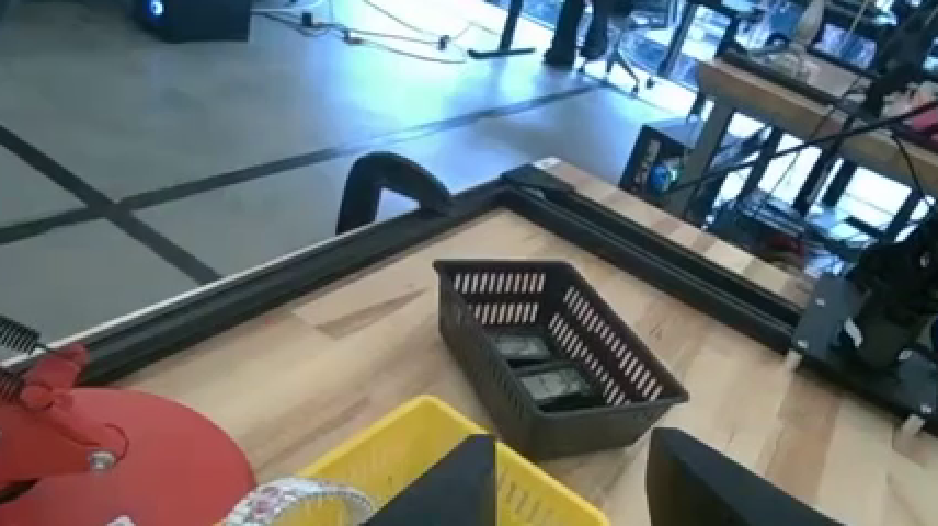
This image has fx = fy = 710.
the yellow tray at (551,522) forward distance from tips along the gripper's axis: 7.4 inches
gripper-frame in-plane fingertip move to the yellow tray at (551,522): right: 0.2 inches and down: 5.6 inches
